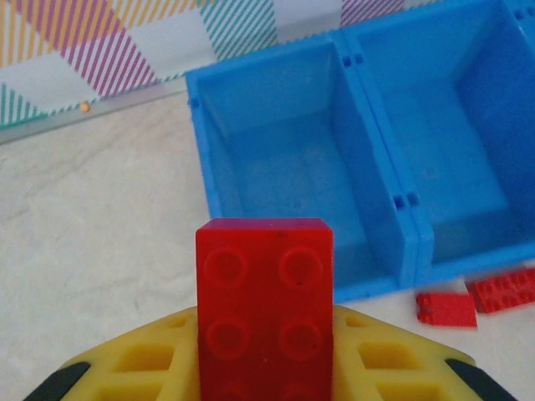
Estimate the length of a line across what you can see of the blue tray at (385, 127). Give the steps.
True size ≈ 23.8 cm
Edge pixels: (354, 26), (407, 287)
Apparent size = √((407 − 354)² + (287 − 26)²) = 266 px
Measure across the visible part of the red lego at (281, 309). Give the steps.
True size ≈ 3.0 cm
Edge pixels: (197, 309), (332, 309)
Apparent size = 332 − 197 = 135 px
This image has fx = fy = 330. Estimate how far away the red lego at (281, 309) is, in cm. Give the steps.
Depth = focal length × true size / apparent size = 330 × 3.0 / 135 = 7.3 cm
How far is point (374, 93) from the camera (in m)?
0.279
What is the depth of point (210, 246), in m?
0.072
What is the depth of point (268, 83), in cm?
33.6
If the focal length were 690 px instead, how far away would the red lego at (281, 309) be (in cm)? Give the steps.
Depth = focal length × true size / apparent size = 690 × 3.0 / 135 = 15.3 cm
